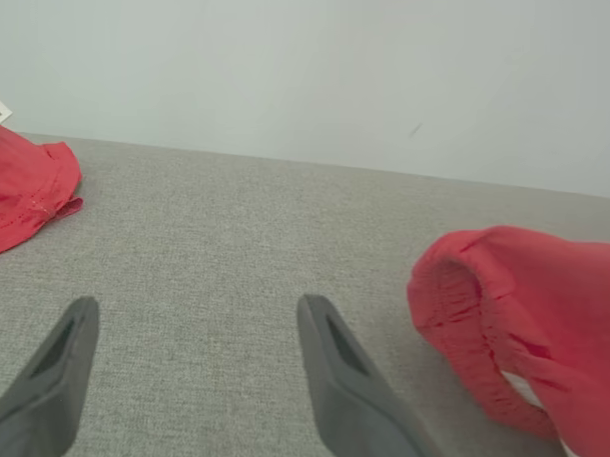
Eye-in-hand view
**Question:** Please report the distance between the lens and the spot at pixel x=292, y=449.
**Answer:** 191 millimetres.

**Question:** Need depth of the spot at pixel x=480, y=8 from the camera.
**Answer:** 634 millimetres.

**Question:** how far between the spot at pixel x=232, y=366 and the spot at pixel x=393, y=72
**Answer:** 515 millimetres.

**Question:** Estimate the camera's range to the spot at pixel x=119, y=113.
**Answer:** 615 millimetres.

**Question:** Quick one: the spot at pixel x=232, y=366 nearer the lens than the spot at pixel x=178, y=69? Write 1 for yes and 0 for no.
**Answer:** 1

